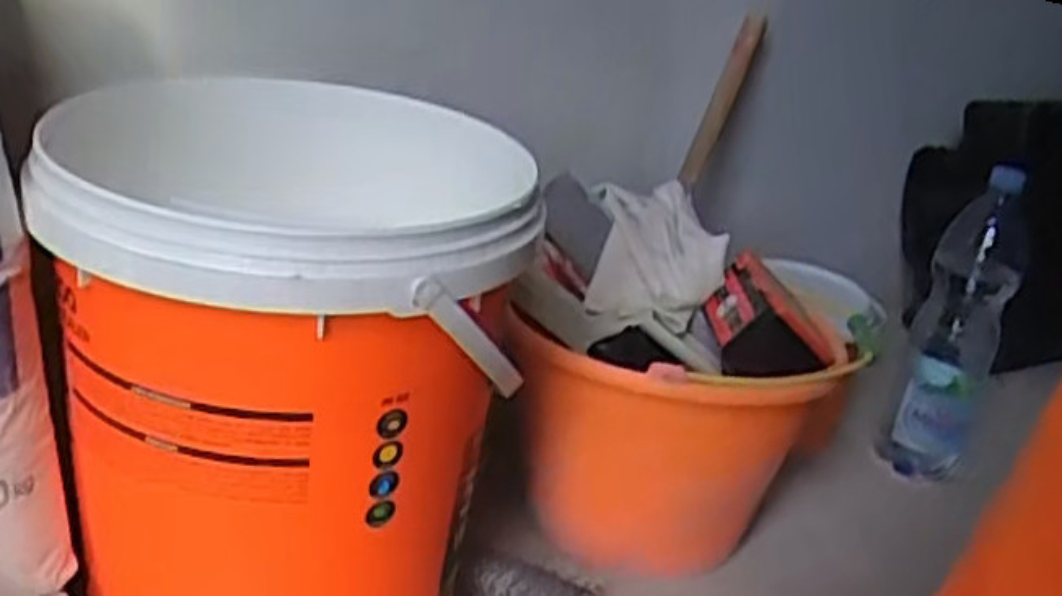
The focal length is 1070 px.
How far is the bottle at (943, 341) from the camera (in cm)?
111.2
